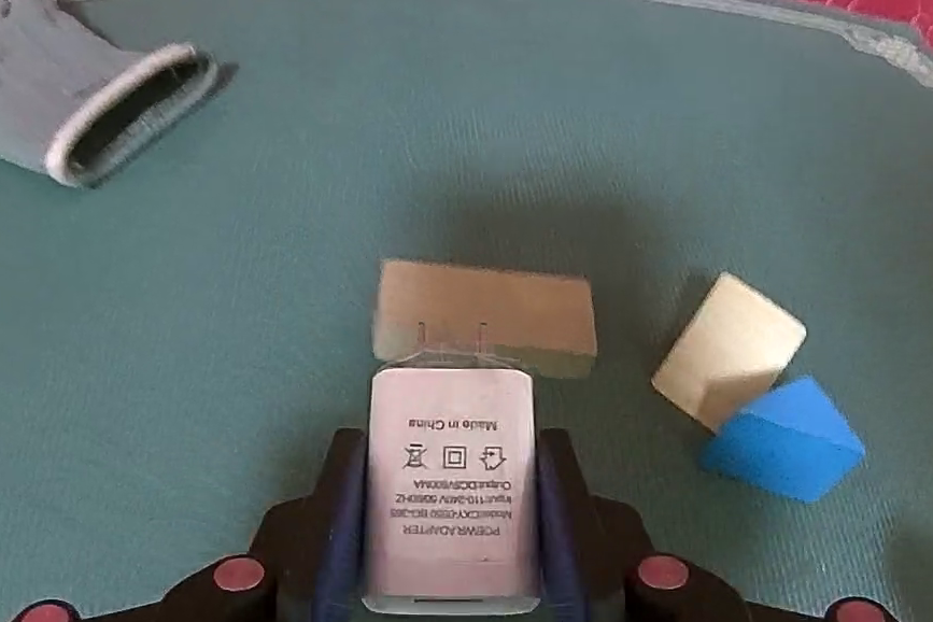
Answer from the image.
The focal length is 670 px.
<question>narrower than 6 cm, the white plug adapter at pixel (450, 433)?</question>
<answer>Yes.</answer>
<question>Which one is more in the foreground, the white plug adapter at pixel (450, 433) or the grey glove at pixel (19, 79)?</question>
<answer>The white plug adapter.</answer>
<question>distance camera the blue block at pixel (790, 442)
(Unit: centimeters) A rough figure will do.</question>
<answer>15 cm.</answer>
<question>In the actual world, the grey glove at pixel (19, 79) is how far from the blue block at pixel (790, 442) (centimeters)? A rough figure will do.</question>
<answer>32 cm.</answer>
